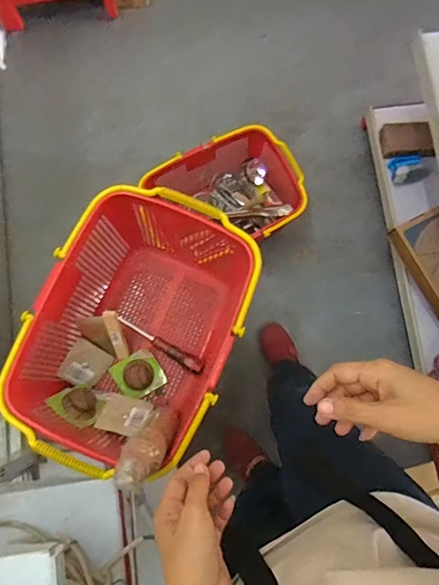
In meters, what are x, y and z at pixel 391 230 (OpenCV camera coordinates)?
(0.482, -0.174, 1.227)

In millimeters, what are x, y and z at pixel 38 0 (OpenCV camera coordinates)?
(-595, -963, 1446)

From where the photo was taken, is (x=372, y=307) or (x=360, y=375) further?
(x=372, y=307)

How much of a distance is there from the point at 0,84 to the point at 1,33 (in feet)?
0.717

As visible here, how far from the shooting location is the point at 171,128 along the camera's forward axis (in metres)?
1.516

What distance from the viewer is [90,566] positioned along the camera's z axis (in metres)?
0.694

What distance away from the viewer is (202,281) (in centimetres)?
89.7

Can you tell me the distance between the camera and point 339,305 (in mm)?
1348

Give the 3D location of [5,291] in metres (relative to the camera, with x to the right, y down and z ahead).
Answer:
(-0.641, -0.004, 1.314)

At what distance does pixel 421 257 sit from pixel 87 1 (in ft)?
4.494

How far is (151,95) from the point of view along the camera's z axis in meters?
1.563

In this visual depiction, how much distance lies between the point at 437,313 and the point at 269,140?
0.661 metres

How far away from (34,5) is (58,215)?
2.447ft

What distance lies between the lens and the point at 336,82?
4.743ft

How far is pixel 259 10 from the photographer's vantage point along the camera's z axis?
1409 mm

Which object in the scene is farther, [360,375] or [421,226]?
[421,226]

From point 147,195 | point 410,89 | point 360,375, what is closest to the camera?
point 360,375

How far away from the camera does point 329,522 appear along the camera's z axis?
0.448 metres

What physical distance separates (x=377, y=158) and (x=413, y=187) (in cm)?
14.6

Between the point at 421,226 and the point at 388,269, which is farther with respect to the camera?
the point at 388,269

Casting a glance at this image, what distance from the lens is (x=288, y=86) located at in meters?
1.511

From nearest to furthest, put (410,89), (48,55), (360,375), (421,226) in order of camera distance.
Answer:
(360,375) < (421,226) < (410,89) < (48,55)

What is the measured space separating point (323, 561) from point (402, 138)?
1.205 meters
